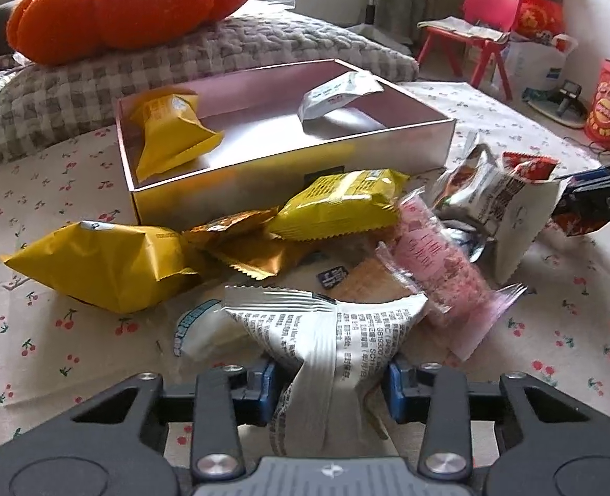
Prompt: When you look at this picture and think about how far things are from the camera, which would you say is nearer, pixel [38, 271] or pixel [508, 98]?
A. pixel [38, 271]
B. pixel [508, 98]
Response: A.

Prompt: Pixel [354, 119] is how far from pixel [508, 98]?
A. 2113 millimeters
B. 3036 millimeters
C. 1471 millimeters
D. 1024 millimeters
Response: C.

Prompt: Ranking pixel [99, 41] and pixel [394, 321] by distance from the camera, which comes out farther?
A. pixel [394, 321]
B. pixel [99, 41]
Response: B.

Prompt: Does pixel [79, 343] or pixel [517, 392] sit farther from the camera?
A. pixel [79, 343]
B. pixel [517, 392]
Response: A.

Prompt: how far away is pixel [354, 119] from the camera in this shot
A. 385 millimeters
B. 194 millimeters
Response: A.

